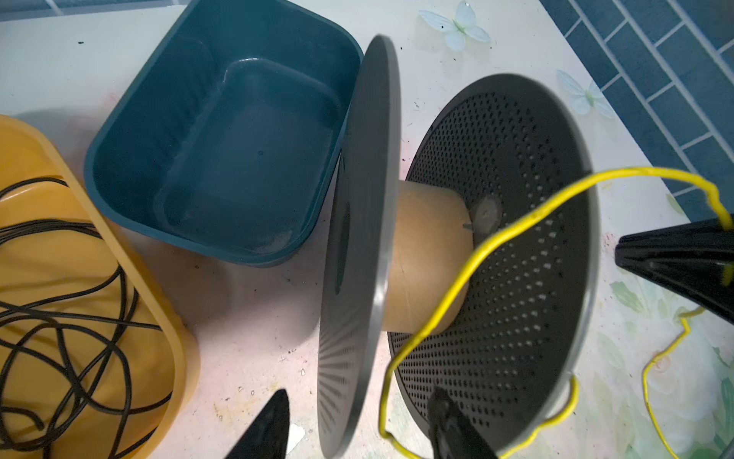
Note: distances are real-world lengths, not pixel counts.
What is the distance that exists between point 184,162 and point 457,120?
0.253m

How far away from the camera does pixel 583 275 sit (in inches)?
3.45

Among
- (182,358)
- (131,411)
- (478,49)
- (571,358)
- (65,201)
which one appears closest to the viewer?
(571,358)

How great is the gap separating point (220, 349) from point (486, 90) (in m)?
0.261

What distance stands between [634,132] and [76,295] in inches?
31.73

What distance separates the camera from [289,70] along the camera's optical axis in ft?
1.019

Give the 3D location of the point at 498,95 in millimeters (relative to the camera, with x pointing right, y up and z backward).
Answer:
(73, 74, -132)

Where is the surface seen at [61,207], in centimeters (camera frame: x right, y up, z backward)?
(-25.8, 3.7, -22.5)

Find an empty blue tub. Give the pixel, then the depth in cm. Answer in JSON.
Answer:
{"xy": [222, 158], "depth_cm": 26.5}

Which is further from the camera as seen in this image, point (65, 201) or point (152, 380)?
point (65, 201)

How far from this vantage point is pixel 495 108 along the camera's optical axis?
133 mm

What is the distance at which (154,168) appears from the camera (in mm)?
233

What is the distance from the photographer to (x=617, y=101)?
1.562 feet

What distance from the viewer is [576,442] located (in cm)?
26.6

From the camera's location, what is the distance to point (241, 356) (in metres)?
0.224

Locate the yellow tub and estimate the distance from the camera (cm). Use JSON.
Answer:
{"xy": [59, 269], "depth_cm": 21.3}

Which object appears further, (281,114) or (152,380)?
(281,114)

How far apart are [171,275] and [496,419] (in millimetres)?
260

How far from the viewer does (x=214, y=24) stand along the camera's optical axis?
272mm
